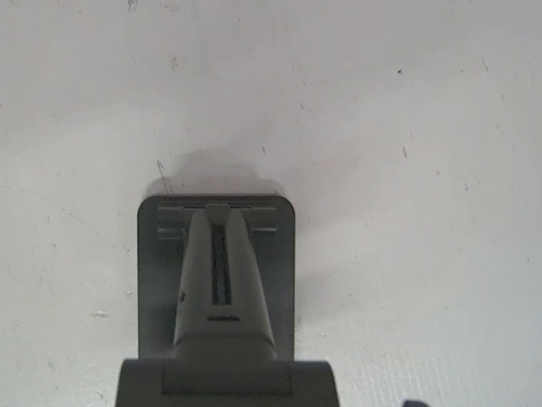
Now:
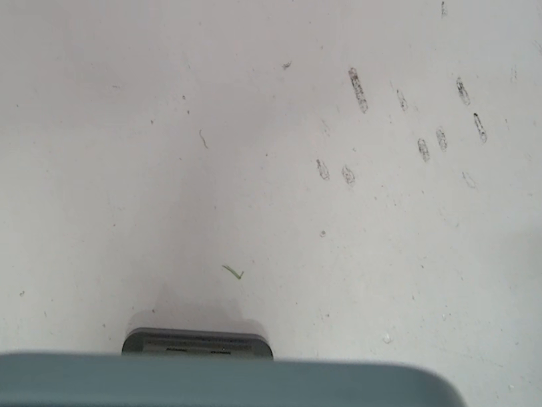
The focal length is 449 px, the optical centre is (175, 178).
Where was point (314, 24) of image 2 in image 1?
out of view
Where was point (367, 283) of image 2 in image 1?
out of view
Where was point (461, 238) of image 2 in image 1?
[1, 61]
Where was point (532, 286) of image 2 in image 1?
[75, 113]
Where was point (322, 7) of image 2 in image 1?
out of view
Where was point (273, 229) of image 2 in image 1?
out of view
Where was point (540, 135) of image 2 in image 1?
out of view
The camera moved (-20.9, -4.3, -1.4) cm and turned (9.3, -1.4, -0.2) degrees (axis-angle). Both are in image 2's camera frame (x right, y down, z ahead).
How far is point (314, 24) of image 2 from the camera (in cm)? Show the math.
In image 1: out of view, so can't triangulate
Depth by eye ≈ 23.1 cm
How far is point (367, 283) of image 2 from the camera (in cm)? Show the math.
In image 1: out of view, so can't triangulate
Depth by eye ≈ 21.5 cm
